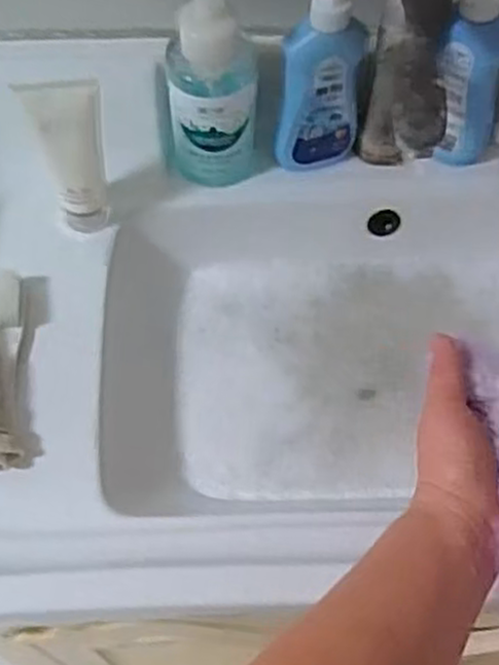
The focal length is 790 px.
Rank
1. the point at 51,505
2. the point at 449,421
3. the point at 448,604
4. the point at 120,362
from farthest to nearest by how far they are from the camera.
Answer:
the point at 120,362 > the point at 51,505 > the point at 449,421 > the point at 448,604

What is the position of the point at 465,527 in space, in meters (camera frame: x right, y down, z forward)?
(0.105, 0.095, 0.377)

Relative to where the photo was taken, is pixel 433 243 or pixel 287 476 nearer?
pixel 287 476

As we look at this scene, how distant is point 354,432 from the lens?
0.68 meters

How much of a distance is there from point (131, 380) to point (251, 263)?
0.17 m

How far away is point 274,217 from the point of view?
2.345 feet

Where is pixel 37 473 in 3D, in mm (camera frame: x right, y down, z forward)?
(-156, 104, 570)

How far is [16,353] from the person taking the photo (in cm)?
60.9

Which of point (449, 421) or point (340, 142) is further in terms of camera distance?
point (340, 142)

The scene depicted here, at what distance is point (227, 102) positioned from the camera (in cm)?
62.3

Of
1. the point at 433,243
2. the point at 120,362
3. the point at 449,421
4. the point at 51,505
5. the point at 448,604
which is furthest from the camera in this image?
the point at 433,243

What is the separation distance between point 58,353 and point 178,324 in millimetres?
128

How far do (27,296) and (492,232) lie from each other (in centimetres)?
42.4

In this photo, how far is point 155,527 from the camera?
57.4cm

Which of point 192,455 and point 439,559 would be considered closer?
point 439,559

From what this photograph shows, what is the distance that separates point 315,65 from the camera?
61.3cm

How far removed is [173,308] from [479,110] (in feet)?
1.00

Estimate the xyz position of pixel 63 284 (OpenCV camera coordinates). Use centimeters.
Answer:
(-15.3, -3.9, 65.2)

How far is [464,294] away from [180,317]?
0.27m

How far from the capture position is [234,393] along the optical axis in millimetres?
685

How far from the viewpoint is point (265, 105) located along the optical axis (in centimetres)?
67.4

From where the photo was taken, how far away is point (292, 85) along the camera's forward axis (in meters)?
0.63

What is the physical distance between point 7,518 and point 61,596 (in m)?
0.08
